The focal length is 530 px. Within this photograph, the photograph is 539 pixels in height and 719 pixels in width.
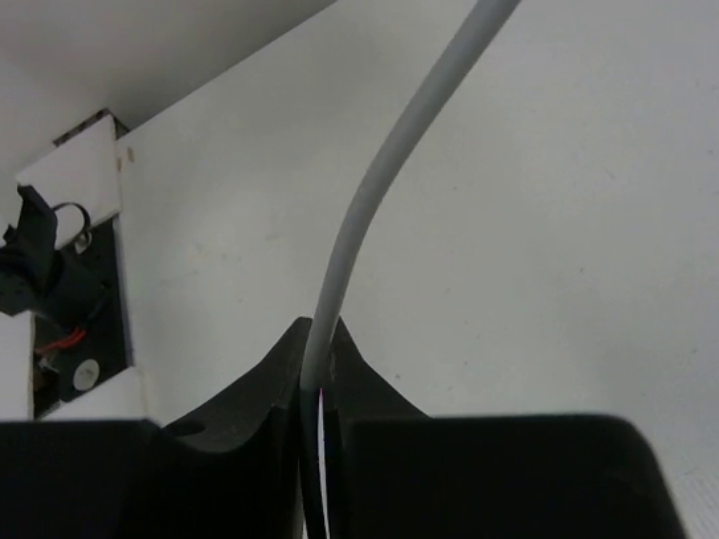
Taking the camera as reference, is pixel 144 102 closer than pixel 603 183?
No

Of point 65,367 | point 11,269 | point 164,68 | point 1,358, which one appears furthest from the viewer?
point 164,68

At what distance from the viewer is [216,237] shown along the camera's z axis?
51.0 cm

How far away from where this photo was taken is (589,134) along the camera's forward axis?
410mm

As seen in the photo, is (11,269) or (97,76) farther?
(97,76)

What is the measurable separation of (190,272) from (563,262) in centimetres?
33.3

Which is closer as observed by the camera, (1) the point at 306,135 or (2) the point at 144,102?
(1) the point at 306,135

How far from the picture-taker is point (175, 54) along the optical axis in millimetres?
683

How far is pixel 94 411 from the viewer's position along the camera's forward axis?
461 millimetres

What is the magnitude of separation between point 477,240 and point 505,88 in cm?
15.5

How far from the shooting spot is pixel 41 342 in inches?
20.76

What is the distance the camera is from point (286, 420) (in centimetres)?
7.8

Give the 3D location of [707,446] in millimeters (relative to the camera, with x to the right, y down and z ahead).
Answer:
(191, 97, 293)

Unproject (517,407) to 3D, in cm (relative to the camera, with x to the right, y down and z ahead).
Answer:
(10.0, 8.8, 33.8)

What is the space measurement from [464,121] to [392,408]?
0.420 metres

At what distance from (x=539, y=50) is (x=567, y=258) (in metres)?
0.212

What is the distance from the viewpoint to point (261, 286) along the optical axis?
1.511 feet

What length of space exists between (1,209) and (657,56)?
533 millimetres

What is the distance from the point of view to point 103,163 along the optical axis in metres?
0.633

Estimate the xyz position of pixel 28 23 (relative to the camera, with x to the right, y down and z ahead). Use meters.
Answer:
(-0.388, -0.288, 0.585)

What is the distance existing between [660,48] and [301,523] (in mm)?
470

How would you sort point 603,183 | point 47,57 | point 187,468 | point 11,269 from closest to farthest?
point 187,468 → point 603,183 → point 11,269 → point 47,57

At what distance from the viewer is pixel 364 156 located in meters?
0.486
